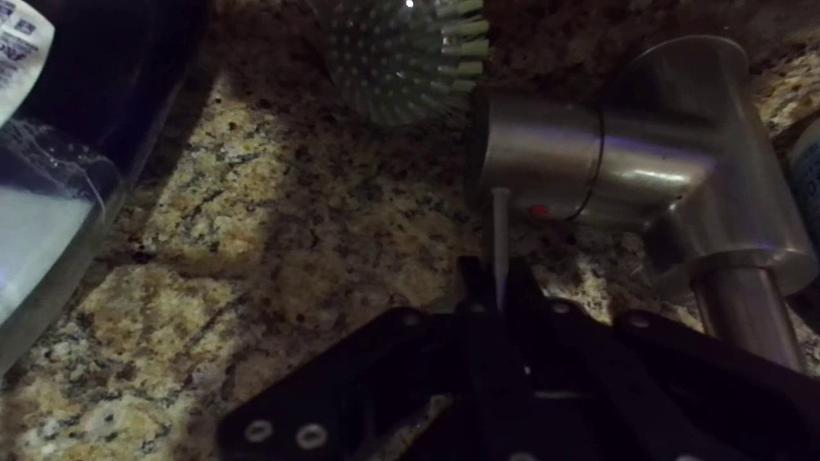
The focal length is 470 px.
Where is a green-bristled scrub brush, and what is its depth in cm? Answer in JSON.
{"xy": [397, 70], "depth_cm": 17.9}
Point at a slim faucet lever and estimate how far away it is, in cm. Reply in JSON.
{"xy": [501, 234], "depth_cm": 15.7}
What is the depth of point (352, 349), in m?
0.107
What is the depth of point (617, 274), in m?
0.222
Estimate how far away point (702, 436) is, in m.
0.075
